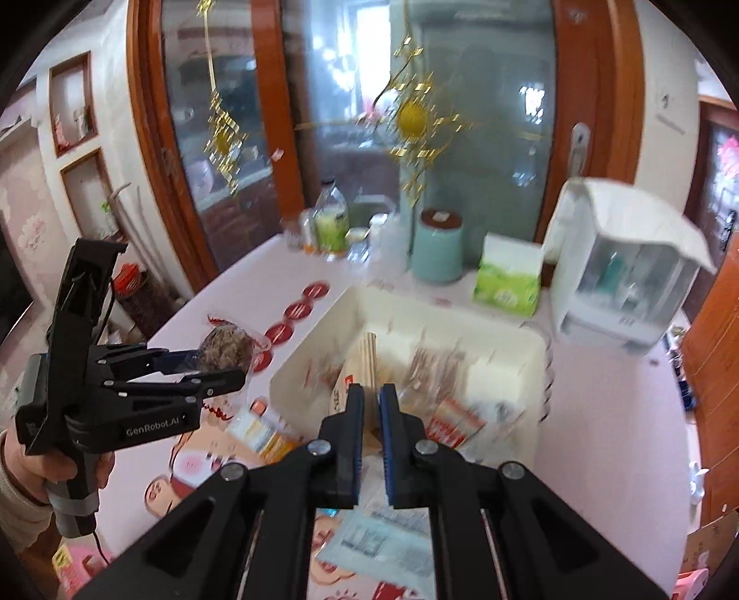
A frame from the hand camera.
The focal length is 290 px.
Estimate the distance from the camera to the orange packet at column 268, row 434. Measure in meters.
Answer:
0.335
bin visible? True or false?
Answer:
true
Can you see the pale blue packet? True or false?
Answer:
true
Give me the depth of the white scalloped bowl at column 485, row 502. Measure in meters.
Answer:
white scalloped bowl not found
